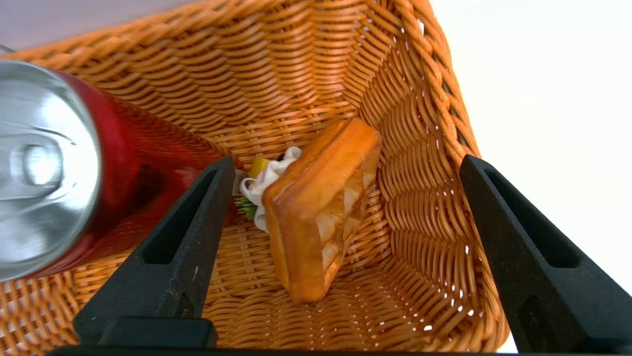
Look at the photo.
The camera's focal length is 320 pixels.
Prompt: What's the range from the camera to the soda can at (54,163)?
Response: 8.2 centimetres

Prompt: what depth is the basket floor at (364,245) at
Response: 22.5 centimetres

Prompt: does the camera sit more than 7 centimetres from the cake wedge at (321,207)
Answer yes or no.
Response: Yes

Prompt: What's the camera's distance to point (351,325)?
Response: 17.5 centimetres

